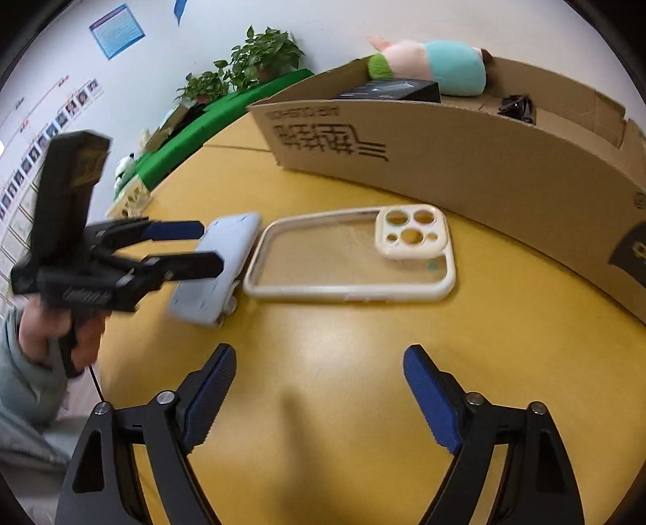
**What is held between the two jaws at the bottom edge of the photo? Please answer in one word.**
Nothing

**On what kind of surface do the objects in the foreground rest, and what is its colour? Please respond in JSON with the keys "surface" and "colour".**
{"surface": "table", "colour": "yellow"}

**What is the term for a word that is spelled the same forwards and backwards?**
Such a word is called a palindrome.

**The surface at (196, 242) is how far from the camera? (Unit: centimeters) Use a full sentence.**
Looking through the camera, the surface at (196, 242) is about 25.9 centimeters away.

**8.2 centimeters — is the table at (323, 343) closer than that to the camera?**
no

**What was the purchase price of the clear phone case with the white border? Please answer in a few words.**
The photo cannot show that.

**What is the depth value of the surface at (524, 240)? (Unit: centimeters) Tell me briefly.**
The camera depth at the surface at (524, 240) is 12.1 centimeters.

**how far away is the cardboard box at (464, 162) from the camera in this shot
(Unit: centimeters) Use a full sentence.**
The cardboard box at (464, 162) has a depth from the camera of 11.7 centimeters.

